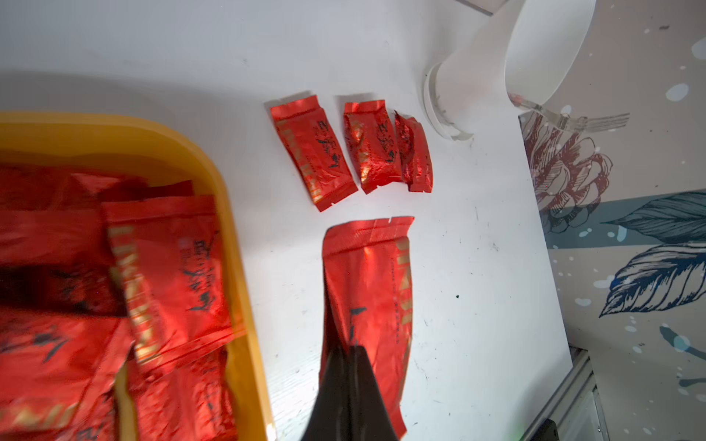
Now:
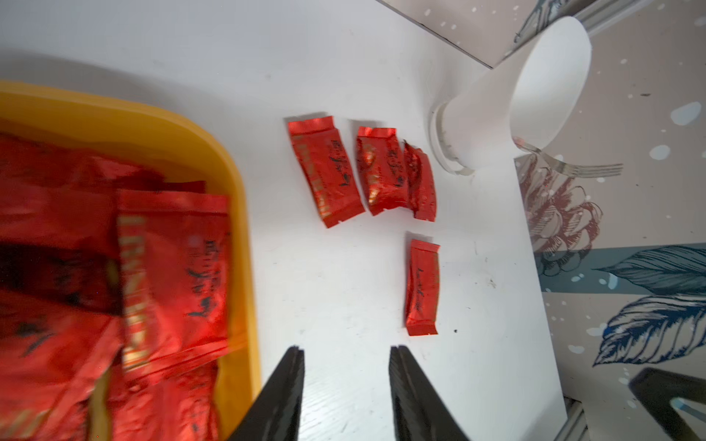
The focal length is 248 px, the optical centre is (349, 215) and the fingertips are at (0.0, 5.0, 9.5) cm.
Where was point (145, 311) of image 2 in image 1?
[149, 311]
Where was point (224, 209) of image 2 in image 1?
[210, 208]
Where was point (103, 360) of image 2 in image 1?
[119, 357]
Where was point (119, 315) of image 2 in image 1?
[126, 316]
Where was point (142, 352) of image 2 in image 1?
[153, 347]
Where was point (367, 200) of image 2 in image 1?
[359, 178]
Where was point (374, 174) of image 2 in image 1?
[364, 151]
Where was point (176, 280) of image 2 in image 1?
[173, 281]
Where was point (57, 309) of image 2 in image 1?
[66, 319]
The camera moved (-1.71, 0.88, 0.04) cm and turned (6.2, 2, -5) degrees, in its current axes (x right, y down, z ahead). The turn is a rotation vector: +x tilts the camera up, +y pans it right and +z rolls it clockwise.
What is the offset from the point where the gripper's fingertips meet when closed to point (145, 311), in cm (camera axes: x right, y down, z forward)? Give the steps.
Match in image 1: (149, 311)
Lens distortion: small
Without the rotation = (149, 311) rotated by (-6.2, -2, 5) degrees = (115, 327)
Disparity in x = 115 - 145 = -30 px
Pixels from centre = 115 - 349 = -234 px
Depth = (focal length · move right - pixels from centre · move ahead) / disparity = (248 · (-1.71) - (-234) · 0.04) / (-30) = (-424.08 - (-9.36)) / (-30) = -414.72 / (-30) = 13.8 cm
Right of the camera ≈ -11.4 cm
Down from the camera ≈ 5.0 cm
From the fingertips = (right, down, depth) - fingertips = (-11.4, 5.0, 13.8) - (0.0, 5.0, 9.5) = (-11.4, 0.0, 4.3) cm
Between the fingers? no
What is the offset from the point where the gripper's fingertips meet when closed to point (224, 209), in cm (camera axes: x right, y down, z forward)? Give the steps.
Match in image 1: (210, 208)
Lens distortion: small
Without the rotation = (210, 208) rotated by (-6.2, -2, 5) degrees = (198, 222)
Disparity in x = 198 - 224 = -26 px
Pixels from centre = 198 - 349 = -151 px
Depth = (focal length · move right - pixels from centre · move ahead) / disparity = (248 · (-1.71) - (-151) · 0.04) / (-26) = (-424.08 - (-6.04)) / (-26) = -418.04 / (-26) = 16.1 cm
Right of the camera = (x - centre x) · depth / focal length = (224 - 349) · 16.1 / 248 = -8.1 cm
Down from the camera = (y - centre y) · depth / focal length = (209 - 215) · 16.1 / 248 = -0.4 cm
From the fingertips = (right, down, depth) - fingertips = (-8.1, -0.4, 16.1) - (0.0, 5.0, 9.5) = (-8.1, -5.4, 6.6) cm
Between the fingers? no
